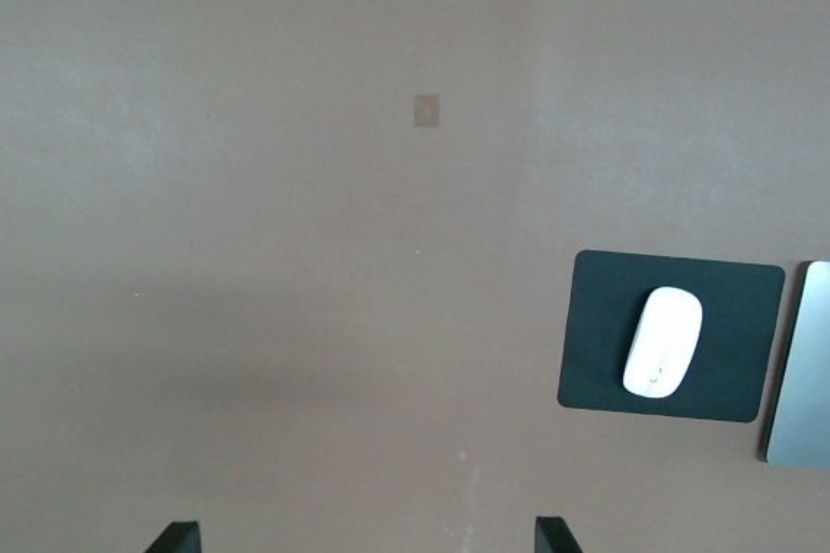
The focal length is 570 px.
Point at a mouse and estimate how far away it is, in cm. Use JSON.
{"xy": [663, 342], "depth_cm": 54.3}
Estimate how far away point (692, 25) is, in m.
0.510
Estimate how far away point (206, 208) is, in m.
0.559
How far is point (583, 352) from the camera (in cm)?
57.0
